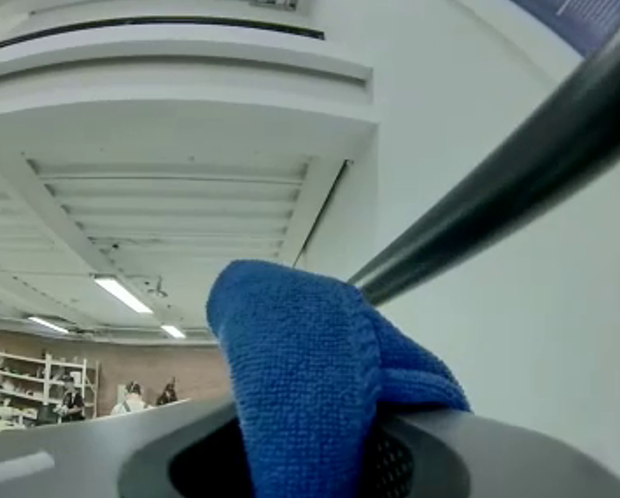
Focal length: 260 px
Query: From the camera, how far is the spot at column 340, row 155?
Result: 1148 millimeters from the camera.
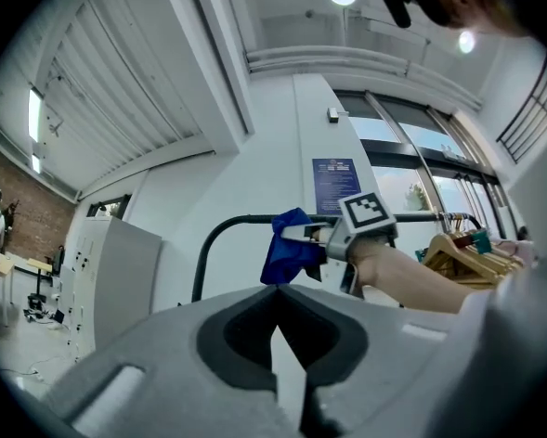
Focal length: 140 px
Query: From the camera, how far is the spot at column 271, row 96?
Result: 1535 millimeters from the camera.
